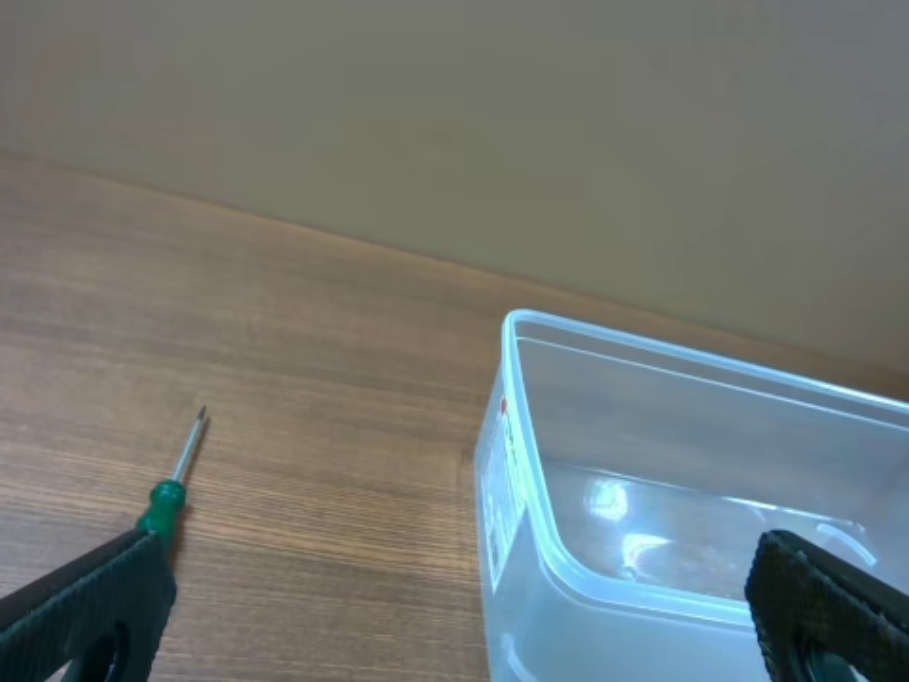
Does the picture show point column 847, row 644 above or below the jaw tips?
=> below
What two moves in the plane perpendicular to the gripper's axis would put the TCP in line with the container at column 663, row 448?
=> 124 mm right, 156 mm down
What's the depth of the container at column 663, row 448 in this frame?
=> 384 mm
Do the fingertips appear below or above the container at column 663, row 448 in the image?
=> below
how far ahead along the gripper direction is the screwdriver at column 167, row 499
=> 145 mm
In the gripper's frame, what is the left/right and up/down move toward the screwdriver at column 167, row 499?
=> 133 mm left, 112 mm down
